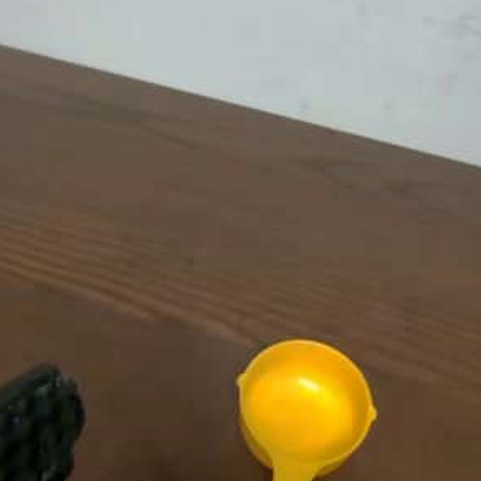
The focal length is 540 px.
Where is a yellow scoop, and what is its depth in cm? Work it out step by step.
Pixel: (308, 414)
Edges: (247, 440), (368, 397)
Size in pixels = √((368 - 247)² + (440 - 397)²) = 128 px
Real size ≈ 6.4 cm
Depth = focal length × real size / size in pixels = 540 × 6.4 / 128 = 27.0 cm
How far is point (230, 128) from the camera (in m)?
0.55
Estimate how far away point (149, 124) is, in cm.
51.9
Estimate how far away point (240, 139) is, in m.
0.53
